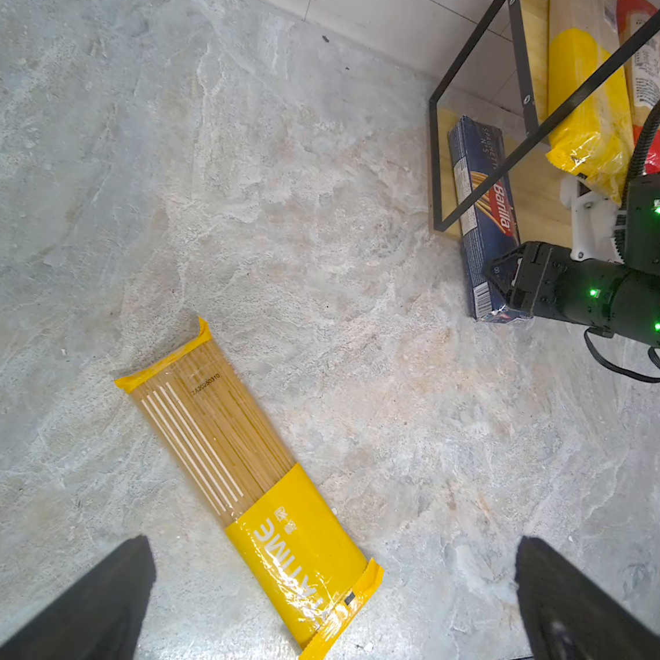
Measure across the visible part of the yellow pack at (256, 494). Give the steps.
Real span: about 25.8 cm
Edge pixels: (160, 360), (348, 623)
Span in pixels = sqrt((348 - 160)^2 + (623 - 360)^2) = 323 px
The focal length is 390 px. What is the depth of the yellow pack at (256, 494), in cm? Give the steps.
Depth = focal length * real span / span in pixels = 390 * 25.8 / 323 = 31.2 cm
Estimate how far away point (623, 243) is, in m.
0.30
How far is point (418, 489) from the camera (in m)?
0.41
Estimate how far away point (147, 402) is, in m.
0.32
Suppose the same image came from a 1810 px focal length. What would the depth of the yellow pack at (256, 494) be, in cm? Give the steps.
Depth = focal length * real span / span in pixels = 1810 * 25.8 / 323 = 144.6 cm
